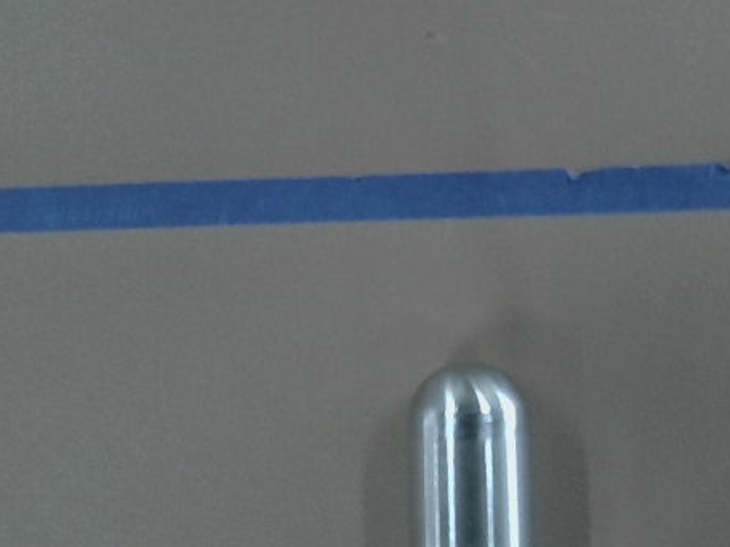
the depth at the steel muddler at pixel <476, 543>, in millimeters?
149 mm

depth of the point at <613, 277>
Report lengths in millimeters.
157 mm

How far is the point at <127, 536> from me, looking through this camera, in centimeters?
17.1 cm

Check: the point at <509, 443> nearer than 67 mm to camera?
No

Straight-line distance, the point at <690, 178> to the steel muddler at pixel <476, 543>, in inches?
3.5 in

